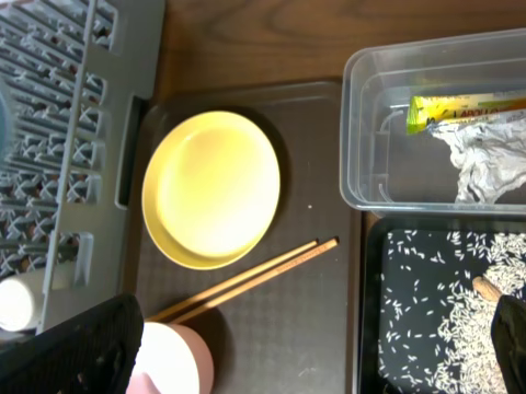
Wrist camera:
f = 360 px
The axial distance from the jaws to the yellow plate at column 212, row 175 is 33.0 cm.
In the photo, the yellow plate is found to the left of the gripper.
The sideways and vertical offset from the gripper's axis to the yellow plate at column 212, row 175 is 12.4 cm left and 8.6 cm down.
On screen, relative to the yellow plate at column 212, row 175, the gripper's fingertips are lower.
